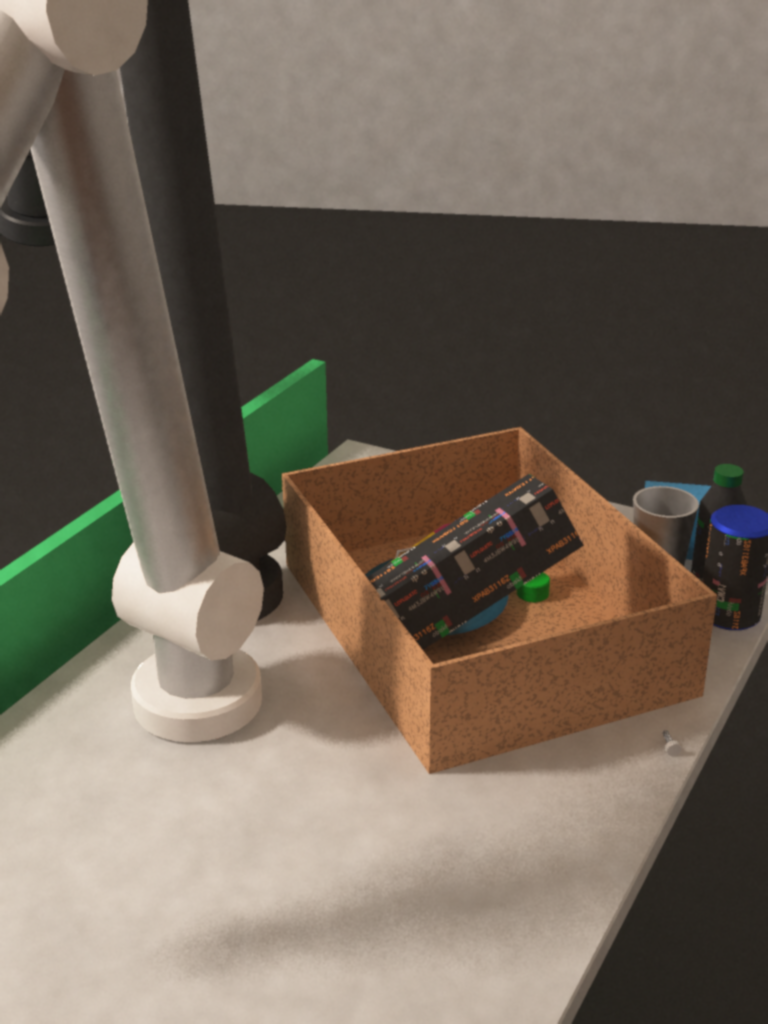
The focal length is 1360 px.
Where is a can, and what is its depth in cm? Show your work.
Pixel: (737, 565)
Endpoints: (735, 505), (735, 630)
Size in the image = 630 - 505 = 125 px
Physical size: about 13.4 cm
Distance from the camera = focal length * physical size / size in the image = 1360 * 13.4 / 125 = 145.8 cm
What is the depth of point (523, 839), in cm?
118.1
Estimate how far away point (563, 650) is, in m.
1.25
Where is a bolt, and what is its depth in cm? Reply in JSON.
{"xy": [671, 744], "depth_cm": 127.1}
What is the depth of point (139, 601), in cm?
125.7
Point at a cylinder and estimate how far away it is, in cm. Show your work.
Pixel: (535, 589)
Endpoints: (523, 599), (549, 582)
Size in the image = sqrt((549 - 523)^2 + (599 - 582)^2) = 31 px
Physical size: about 3.4 cm
Distance from the camera = focal length * physical size / size in the image = 1360 * 3.4 / 31 = 149.2 cm
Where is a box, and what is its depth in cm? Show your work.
Pixel: (477, 560)
Endpoints: (394, 613), (561, 506)
Size in the image = sqrt((561 - 394)^2 + (613 - 506)^2) = 198 px
Physical size: about 19.2 cm
Distance from the camera = focal length * physical size / size in the image = 1360 * 19.2 / 198 = 131.9 cm
